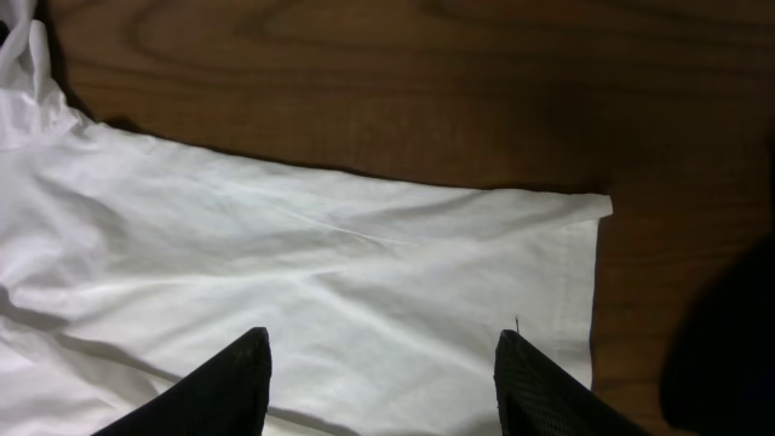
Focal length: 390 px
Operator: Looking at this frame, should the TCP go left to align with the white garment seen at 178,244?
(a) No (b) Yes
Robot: (b) Yes
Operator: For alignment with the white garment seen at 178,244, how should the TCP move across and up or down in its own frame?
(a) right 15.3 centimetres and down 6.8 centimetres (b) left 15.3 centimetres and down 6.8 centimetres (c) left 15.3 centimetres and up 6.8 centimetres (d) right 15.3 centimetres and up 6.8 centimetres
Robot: (b) left 15.3 centimetres and down 6.8 centimetres
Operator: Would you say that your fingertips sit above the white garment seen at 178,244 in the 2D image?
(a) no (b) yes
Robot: (a) no
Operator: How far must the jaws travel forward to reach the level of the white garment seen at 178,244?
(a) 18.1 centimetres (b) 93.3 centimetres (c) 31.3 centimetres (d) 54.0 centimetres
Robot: (a) 18.1 centimetres
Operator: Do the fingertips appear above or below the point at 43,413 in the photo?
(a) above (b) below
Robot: (a) above
